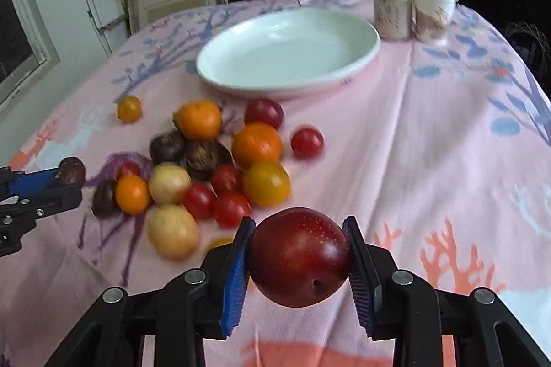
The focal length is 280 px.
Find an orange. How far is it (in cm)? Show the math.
Position in the image: (256, 141)
Edges: (231, 149), (280, 138)
Span in pixels = sqrt((280 - 231)^2 + (149 - 138)^2) = 50 px
Actual span: about 4.3 cm
Depth = focal length * actual span / span in pixels = 280 * 4.3 / 50 = 24.1 cm
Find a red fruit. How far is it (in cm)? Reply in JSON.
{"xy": [299, 261], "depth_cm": 8.7}
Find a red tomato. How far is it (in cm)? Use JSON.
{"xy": [233, 205], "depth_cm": 20.4}
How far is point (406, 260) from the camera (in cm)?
17.7
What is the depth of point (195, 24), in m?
0.567
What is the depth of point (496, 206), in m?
0.190
